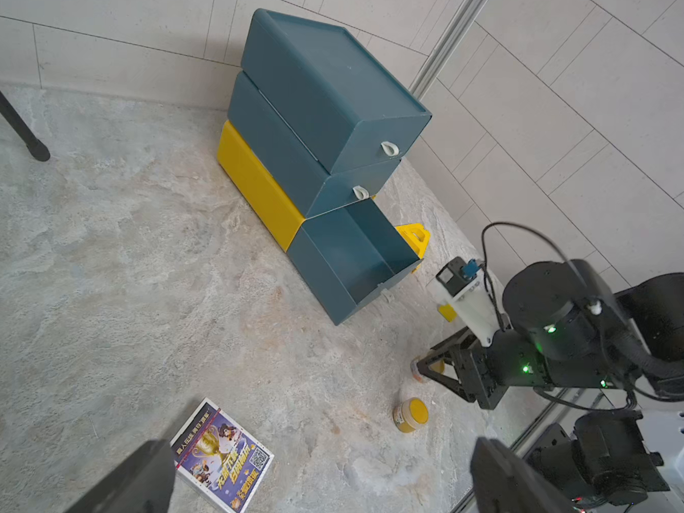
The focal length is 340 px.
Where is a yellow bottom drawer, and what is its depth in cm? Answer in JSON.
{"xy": [262, 191], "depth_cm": 49.1}
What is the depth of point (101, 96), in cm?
51.3
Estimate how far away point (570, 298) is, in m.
0.273
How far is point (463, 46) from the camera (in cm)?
78.3
